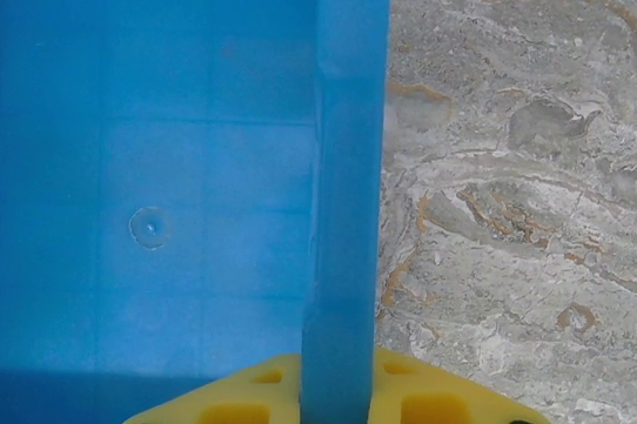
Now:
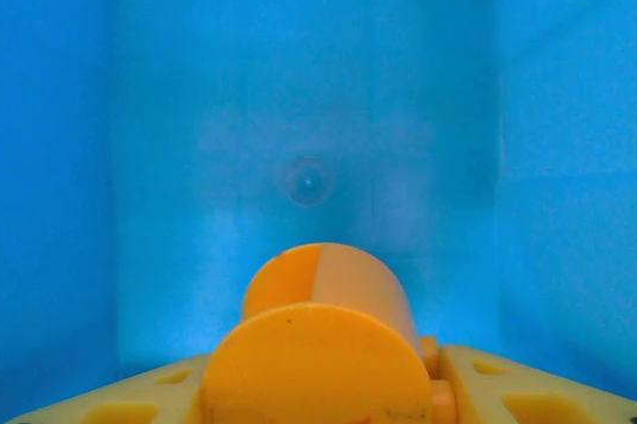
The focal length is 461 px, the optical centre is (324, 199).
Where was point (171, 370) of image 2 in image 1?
on the gripper
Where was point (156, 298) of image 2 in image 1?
[25, 320]
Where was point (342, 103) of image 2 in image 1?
[181, 166]
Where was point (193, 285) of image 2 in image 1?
[55, 311]
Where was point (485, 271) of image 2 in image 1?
[298, 310]
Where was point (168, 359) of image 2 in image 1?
[34, 370]
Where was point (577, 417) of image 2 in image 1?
on the gripper
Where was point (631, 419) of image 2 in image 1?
on the gripper
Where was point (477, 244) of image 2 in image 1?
[292, 287]
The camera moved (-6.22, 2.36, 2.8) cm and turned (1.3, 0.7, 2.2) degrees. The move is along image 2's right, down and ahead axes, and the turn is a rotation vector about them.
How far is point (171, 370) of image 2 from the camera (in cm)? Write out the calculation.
Same point in image 1: it moves with the camera, so can't triangulate
Depth by eye ~ 8.2 cm
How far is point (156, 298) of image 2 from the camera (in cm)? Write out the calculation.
Same point in image 1: (25, 320)
Lens distortion: small
Without the rotation = (25, 320) rotated by (-1.3, -0.7, -2.2) degrees = (20, 344)
Disparity in x = 20 - 156 = -136 px
Pixels from centre = 20 - 324 = -304 px
Depth = (focal length * move right - pixels from centre * move ahead) / disparity = (461 * (-6.22) - (-304) * 2.8) / (-136) = (-2867.42 - (-851.2)) / (-136) = -2016.22 / (-136) = 14.8 cm
